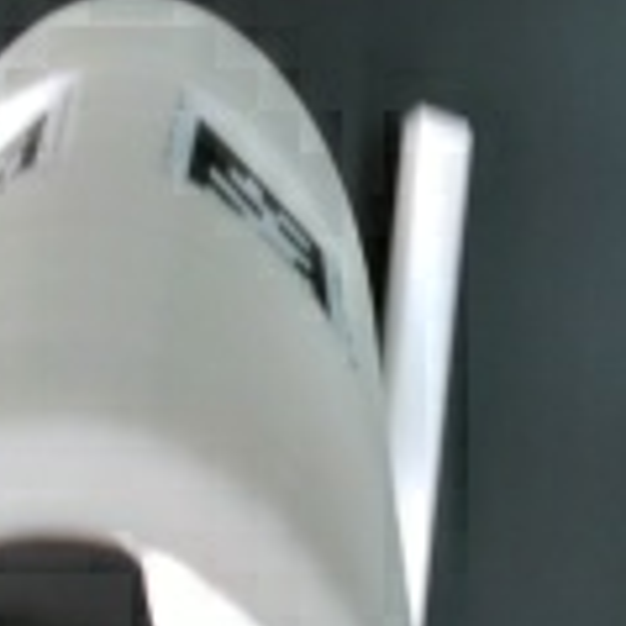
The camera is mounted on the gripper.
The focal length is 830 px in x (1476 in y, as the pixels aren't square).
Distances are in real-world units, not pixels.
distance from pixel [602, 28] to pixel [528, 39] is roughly 34 mm
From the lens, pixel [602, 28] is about 365 mm away.
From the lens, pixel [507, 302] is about 361 mm away.
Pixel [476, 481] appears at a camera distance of 360 mm.
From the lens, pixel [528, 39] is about 360 mm away.
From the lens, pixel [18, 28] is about 334 mm away.
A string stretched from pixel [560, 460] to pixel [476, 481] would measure 39 mm.
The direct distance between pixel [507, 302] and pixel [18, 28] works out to 212 mm.
